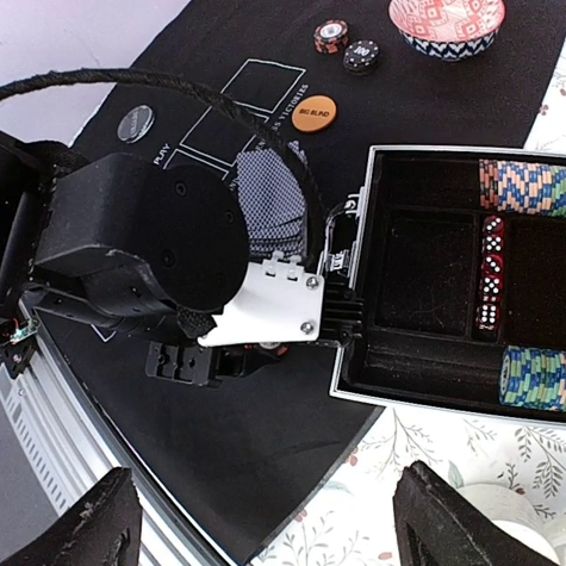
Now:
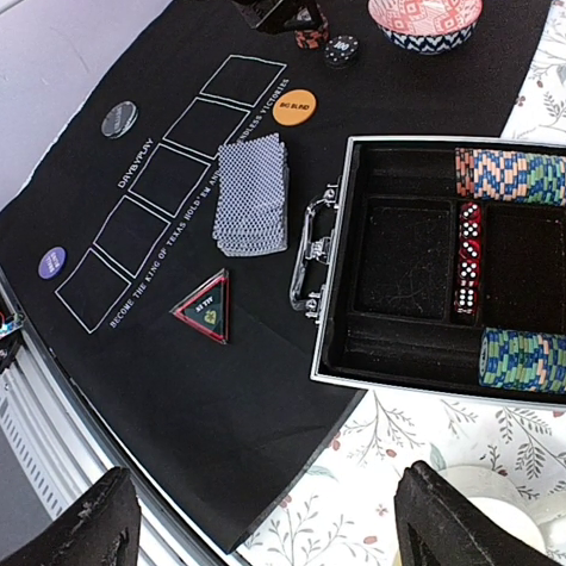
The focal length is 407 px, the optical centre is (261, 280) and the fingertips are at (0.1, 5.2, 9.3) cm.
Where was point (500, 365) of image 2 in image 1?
[522, 385]
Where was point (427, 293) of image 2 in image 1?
[448, 308]
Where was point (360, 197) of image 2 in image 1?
[382, 208]
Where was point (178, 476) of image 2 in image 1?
[193, 488]
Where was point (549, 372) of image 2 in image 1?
out of view
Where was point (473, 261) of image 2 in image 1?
[496, 276]
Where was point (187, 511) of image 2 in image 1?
[201, 523]
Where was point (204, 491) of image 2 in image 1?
[219, 504]
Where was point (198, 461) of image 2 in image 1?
[214, 474]
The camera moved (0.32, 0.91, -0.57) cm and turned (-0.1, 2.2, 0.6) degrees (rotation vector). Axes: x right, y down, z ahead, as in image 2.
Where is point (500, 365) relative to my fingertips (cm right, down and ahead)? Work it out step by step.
In image 1: (522, 385)
Lens distortion: too large to triangulate
Estimated depth ≈ 22.2 cm
Right of the camera ≈ 15.0 cm
Down from the camera ≈ 5.3 cm
From the fingertips = (right, down, depth) − fingertips = (15.0, 5.3, 22.2) − (0.1, 5.2, 9.3) = (14.9, 0.1, 12.9) cm
Would closing now pinch that exact spot? no
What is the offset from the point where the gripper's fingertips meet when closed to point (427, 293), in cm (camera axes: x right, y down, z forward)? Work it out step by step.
In image 1: (448, 308)
Lens distortion: too large to triangulate
Estimated depth ≈ 29.0 cm
Right of the camera ≈ 12.5 cm
Down from the camera ≈ 1.0 cm
From the fingertips = (right, down, depth) − fingertips = (12.5, 1.0, 29.0) − (0.1, 5.2, 9.3) = (12.4, -4.2, 19.7) cm
Would closing now pinch that exact spot? no
